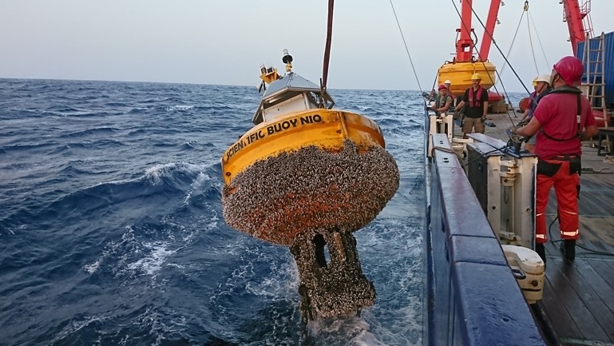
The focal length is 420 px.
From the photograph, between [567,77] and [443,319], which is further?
[567,77]

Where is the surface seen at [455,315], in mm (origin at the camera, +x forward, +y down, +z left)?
(1492, 509, -532)

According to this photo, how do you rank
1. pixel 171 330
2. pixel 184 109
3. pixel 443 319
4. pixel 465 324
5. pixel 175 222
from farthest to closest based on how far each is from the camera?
1. pixel 184 109
2. pixel 175 222
3. pixel 171 330
4. pixel 443 319
5. pixel 465 324

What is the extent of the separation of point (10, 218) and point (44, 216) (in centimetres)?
53

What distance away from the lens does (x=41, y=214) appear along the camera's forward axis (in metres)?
8.40

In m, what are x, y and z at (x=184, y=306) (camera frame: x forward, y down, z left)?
(5.32, 1.68, 1.55)

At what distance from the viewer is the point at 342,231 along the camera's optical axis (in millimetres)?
3156

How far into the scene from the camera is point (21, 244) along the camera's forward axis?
712 cm

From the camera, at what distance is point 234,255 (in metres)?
6.86

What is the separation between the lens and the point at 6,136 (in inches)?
661

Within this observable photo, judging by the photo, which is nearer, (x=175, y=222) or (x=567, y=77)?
(x=567, y=77)

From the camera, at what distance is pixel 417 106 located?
172 ft

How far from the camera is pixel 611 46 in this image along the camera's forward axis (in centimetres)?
1094

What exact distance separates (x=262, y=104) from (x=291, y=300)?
2633mm

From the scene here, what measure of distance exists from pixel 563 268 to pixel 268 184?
8.25 ft

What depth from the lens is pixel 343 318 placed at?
14.9ft

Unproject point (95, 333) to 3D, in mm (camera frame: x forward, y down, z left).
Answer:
(4747, 1799, 2372)

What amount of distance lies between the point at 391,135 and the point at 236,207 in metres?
17.9

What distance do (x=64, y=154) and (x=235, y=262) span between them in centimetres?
1031

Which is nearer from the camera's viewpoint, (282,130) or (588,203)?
(282,130)

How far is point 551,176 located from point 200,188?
8999 mm

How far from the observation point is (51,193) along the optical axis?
954 cm

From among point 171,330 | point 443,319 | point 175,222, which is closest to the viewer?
point 443,319
